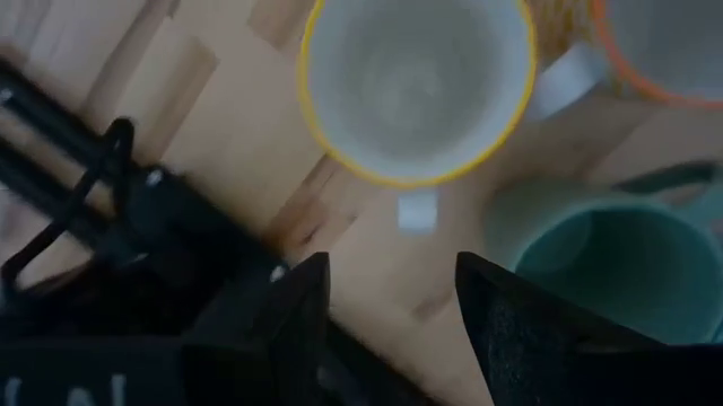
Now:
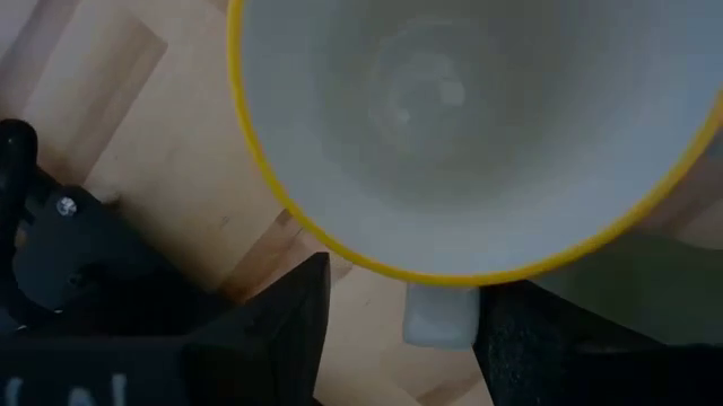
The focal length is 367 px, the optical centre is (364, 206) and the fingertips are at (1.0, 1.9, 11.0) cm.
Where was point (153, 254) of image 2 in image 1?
[215, 213]
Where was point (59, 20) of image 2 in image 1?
[141, 45]
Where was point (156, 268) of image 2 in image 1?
[217, 226]
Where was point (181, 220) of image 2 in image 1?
[233, 187]
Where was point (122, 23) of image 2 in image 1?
[185, 45]
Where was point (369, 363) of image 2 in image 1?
[376, 288]
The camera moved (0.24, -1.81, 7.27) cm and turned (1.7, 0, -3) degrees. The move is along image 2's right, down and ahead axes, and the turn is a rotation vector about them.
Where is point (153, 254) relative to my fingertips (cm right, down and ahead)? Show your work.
Same point in image 1: (215, 213)
Lens distortion: small
Without the rotation = (215, 213) rotated by (-1.7, 0, 3) degrees = (214, 216)
Parallax in x = 214 − 153 = 61 px
Pixels from centre = 214 − 364 = -150 px
Depth = (focal length × move right − pixels from centre × move ahead) / parallax = (367 × 0.24 − (-150) × 7.27) / 61 = (88.08 − (-1090.5)) / 61 = 1178.58 / 61 = 19.3 cm
Right of the camera = (x − centre x) × depth / focal length = (153 − 364) × 19.3 / 367 = -11.1 cm
Down from the camera = (y − centre y) × depth / focal length = (254 − 206) × 19.3 / 367 = 2.5 cm
From the fingertips = (right, down, depth) − fingertips = (-11.1, 2.5, 19.3) − (1.0, 1.9, 11.0) = (-12.1, 0.6, 8.3) cm
Is that point where the fingertips would close? no
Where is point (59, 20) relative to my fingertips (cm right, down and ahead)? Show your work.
Same point in image 1: (141, 45)
Lens distortion: small
Without the rotation = (141, 45) rotated by (-1.7, 0, 3) degrees = (152, 47)
Parallax in x = 152 − 59 = 93 px
Pixels from centre = 152 − 364 = -212 px
Depth = (focal length × move right − pixels from centre × move ahead) / parallax = (367 × 0.24 − (-212) × 7.27) / 93 = (88.08 − (-1541.24)) / 93 = 1629.32 / 93 = 17.5 cm
Right of the camera ≈ -14.7 cm
Down from the camera ≈ -9.0 cm
From the fingertips = (right, down, depth) − fingertips = (-14.7, -9.0, 17.5) − (1.0, 1.9, 11.0) = (-15.7, -10.9, 6.5) cm
Is that point where the fingertips would close? no
